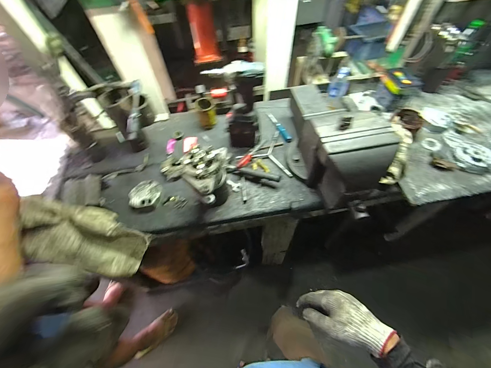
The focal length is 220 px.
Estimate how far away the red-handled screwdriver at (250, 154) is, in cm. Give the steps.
Edges: (237, 167), (265, 140)
Real span across the line of sight ≈ 15.7 cm
Span in pixels = sqrt((265 - 237)^2 + (167 - 140)^2) = 39 px
Depth = focal length * real span / span in pixels = 220 * 15.7 / 39 = 88.6 cm
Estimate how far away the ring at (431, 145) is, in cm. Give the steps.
Edges: (421, 140), (440, 148)
Real span across the line of sight ≈ 7.8 cm
Span in pixels = sqrt((440 - 421)^2 + (148 - 140)^2) = 21 px
Depth = focal length * real span / span in pixels = 220 * 7.8 / 21 = 81.7 cm
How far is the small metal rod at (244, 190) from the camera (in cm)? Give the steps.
Edges: (242, 177), (244, 203)
Real span across the line of sight ≈ 9.9 cm
Span in pixels = sqrt((244 - 242)^2 + (203 - 177)^2) = 26 px
Depth = focal length * real span / span in pixels = 220 * 9.9 / 26 = 83.8 cm
